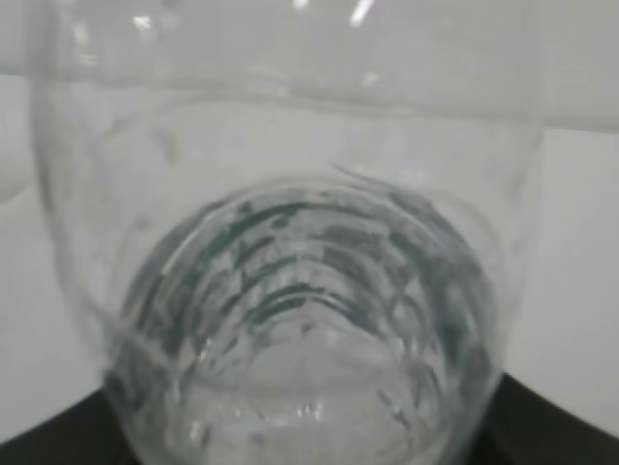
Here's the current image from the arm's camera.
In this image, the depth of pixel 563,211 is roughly 0.302 meters.
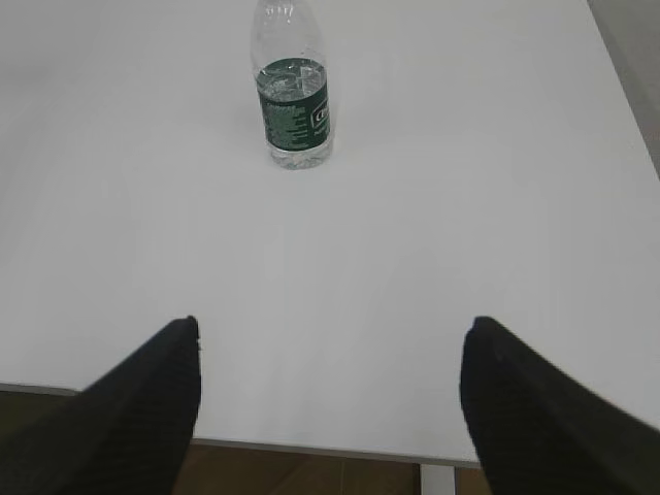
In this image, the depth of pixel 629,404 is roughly 0.317 meters.
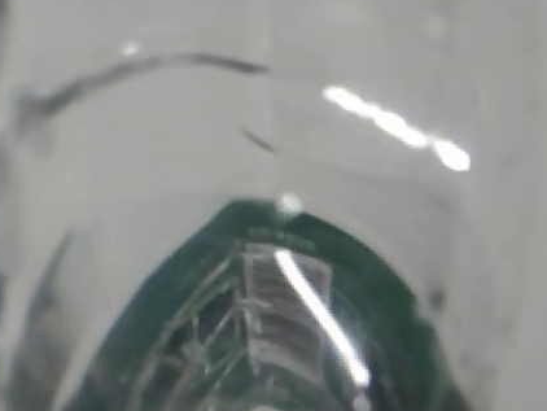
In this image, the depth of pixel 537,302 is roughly 0.347 meters.
